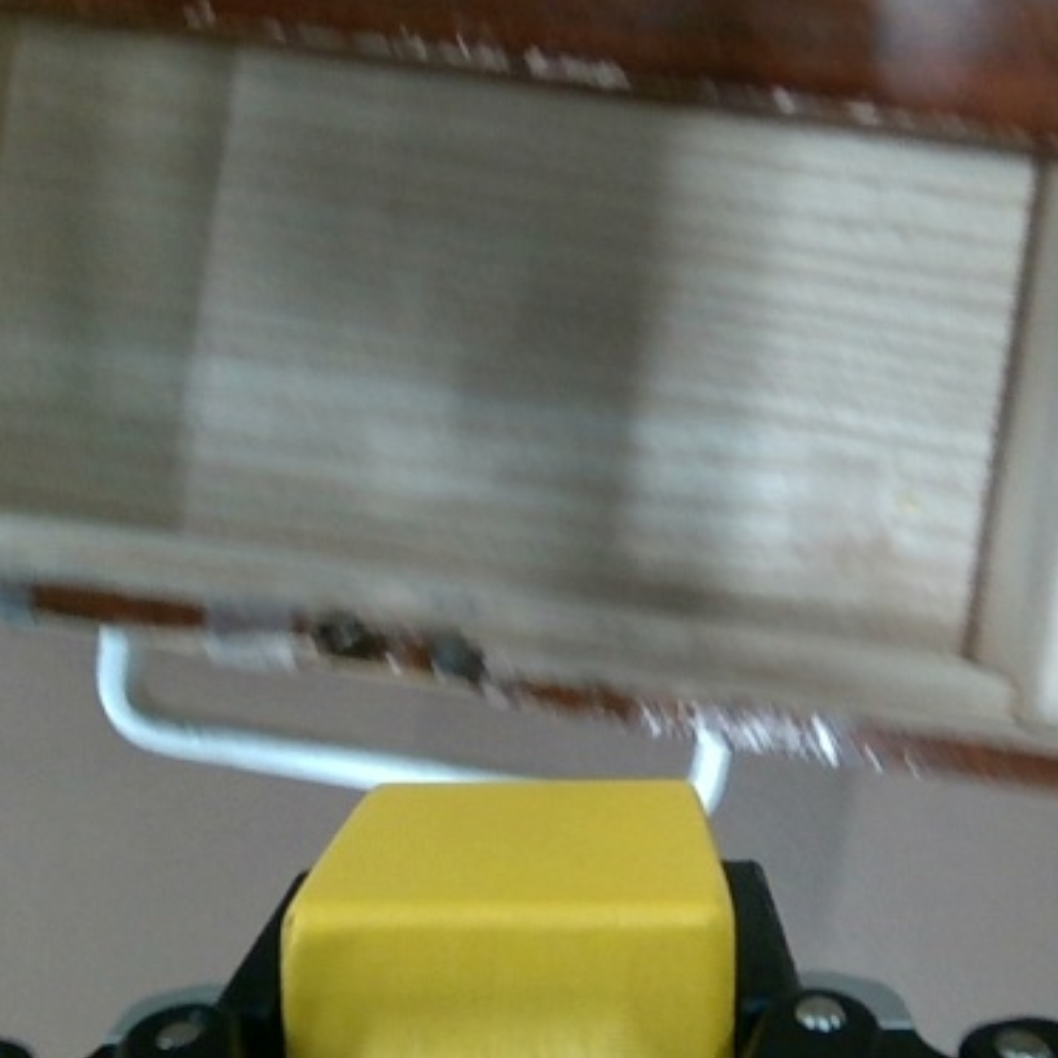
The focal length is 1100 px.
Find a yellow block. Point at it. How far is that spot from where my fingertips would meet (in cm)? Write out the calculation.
Where the fingertips would meet: pixel (527, 917), depth ~ 16.4 cm
Yellow block: pixel (509, 951), depth ~ 12.2 cm
Ahead = object depth - fingertip depth = 12.2 - 16.4 = -4.2 cm
Right of the fingertips ~ 0.1 cm
Down from the fingertips ~ -1.1 cm
Total distance = sqrt(ahead**2 + right**2 + down**2) = sqrt((-4.2)**2 + 0.1**2 + (-1.1)**2) = 4.3 cm
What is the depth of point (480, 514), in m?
0.308
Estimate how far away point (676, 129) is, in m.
0.311
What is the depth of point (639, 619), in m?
0.297
